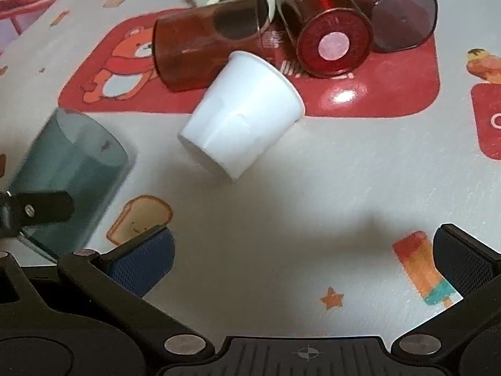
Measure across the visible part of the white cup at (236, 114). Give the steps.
Actual span ≈ 5.3 cm
Edges: (209, 87), (268, 146)
Span in pixels = √((268 − 209)² + (146 − 87)²) = 83 px
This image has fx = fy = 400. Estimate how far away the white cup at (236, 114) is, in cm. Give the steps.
Distance from the camera = focal length × actual span / span in pixels = 400 × 5.3 / 83 = 25.5 cm
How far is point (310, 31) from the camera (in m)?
0.29
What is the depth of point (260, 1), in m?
0.31
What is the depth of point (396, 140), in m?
0.27
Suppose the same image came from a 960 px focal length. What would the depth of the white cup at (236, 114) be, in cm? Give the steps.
Distance from the camera = focal length × actual span / span in pixels = 960 × 5.3 / 83 = 61.3 cm
